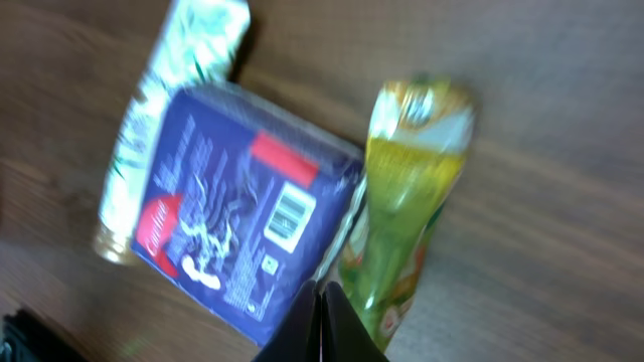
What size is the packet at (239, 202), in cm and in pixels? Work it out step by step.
Physical size ≈ 13.2 cm
Opposite edges: (192, 296), (286, 113)
Size in the image = √((286 - 192)² + (296 - 113)²) = 206 px
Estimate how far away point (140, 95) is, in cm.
22.4
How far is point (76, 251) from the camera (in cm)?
35.3
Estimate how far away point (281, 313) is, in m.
0.189
